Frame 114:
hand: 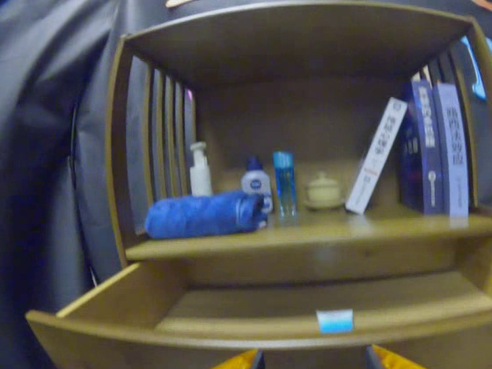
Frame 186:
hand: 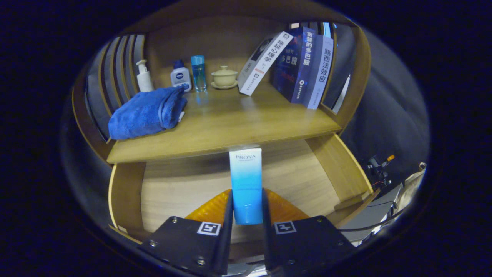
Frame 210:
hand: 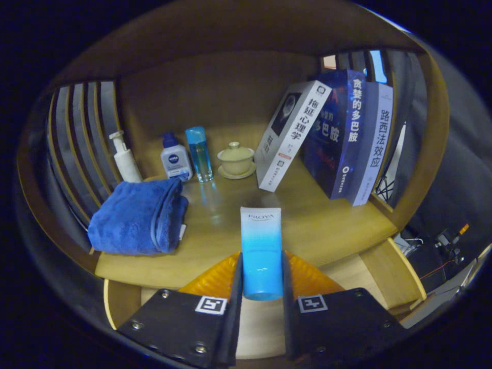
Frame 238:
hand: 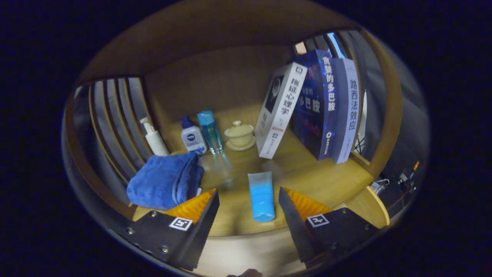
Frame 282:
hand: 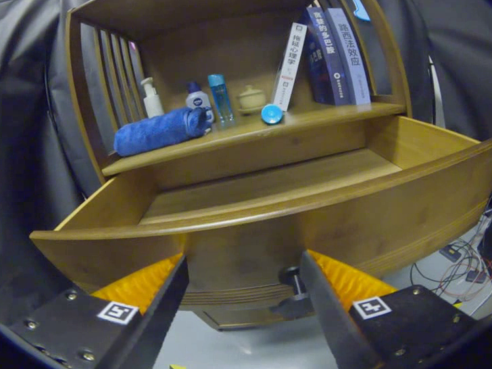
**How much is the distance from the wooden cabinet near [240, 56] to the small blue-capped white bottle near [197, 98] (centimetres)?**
20.1

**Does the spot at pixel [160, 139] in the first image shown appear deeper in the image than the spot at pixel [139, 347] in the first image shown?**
Yes

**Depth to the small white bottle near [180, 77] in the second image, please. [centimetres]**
28.8

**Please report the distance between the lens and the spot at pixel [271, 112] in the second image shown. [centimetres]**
26.2

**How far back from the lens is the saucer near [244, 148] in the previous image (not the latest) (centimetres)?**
33.4

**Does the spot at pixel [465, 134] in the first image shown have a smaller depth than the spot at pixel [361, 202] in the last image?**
No

